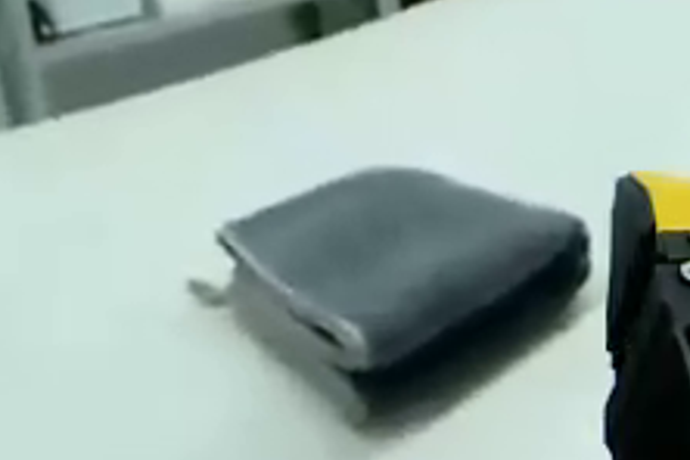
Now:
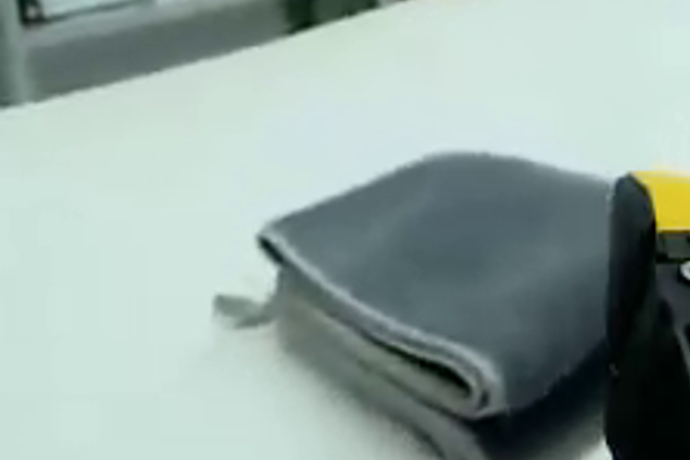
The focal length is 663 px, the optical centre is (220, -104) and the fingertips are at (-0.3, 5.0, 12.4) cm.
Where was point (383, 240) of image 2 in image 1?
[311, 239]
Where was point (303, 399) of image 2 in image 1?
[247, 361]
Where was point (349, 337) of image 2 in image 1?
[278, 312]
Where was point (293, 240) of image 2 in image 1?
[244, 240]
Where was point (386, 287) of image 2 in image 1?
[304, 274]
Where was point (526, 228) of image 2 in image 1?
[418, 230]
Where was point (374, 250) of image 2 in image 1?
[303, 247]
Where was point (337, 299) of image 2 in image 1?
[268, 283]
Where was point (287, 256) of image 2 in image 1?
[239, 252]
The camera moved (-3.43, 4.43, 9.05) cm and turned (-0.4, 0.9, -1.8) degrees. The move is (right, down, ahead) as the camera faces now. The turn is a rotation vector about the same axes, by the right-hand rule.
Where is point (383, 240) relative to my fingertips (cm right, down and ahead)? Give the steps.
Match in image 1: (311, 239)
Lens distortion: too large to triangulate
Depth ≈ 27.2 cm
Right of the camera ≈ 7.6 cm
Down from the camera ≈ 16.0 cm
From the fingertips = (right, down, depth) − fingertips = (7.6, 16.0, 27.2) − (-0.3, 5.0, 12.4) = (7.9, 11.0, 14.8) cm
Would closing now pinch that exact spot? no
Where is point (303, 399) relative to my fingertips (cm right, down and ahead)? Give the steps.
Match in image 1: (247, 361)
Lens distortion: too large to triangulate
Depth ≈ 22.5 cm
Right of the camera ≈ 3.6 cm
Down from the camera ≈ 21.8 cm
From the fingertips = (right, down, depth) − fingertips = (3.6, 21.8, 22.5) − (-0.3, 5.0, 12.4) = (3.9, 16.8, 10.1) cm
Would closing now pinch that exact spot? no
